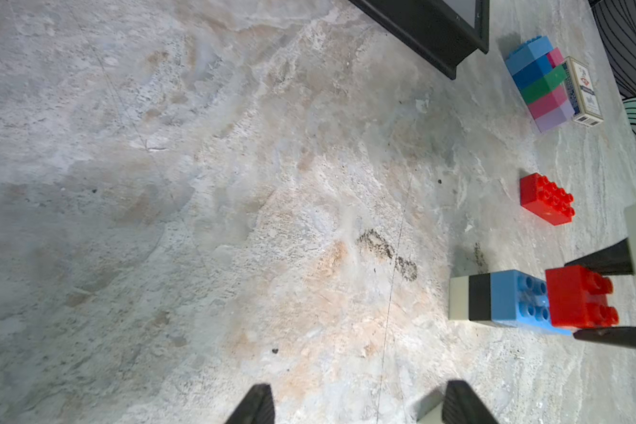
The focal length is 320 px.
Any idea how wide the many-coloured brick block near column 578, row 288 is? around 37 mm
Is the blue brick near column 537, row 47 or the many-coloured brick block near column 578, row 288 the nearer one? the many-coloured brick block
